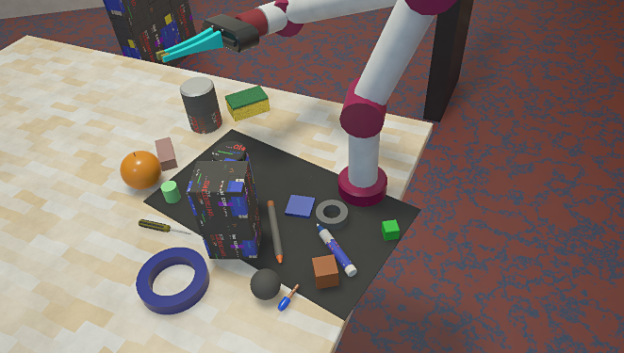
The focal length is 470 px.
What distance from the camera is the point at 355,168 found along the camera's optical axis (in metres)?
0.83

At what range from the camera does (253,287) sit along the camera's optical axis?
2.358 feet

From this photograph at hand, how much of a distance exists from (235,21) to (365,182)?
1.226ft

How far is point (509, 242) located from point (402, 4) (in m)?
1.50

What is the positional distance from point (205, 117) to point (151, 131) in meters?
0.15

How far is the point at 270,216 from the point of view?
849 mm

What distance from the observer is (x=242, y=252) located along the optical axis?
78.3 centimetres

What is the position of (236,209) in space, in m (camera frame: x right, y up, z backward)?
(-0.116, -0.050, -0.706)

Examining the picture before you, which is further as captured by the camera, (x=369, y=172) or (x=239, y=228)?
(x=369, y=172)

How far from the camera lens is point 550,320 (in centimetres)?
162.2

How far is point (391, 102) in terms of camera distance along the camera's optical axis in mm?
2580

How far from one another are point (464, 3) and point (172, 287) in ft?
6.07

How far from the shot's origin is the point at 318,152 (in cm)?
99.0

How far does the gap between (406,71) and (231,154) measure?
221.0 centimetres

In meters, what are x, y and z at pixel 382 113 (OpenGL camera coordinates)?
(0.108, 0.097, -0.722)

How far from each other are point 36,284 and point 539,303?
1576mm

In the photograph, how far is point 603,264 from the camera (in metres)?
1.77

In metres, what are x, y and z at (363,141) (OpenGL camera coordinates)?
(0.085, 0.058, -0.780)

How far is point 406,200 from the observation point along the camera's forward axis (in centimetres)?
205.7
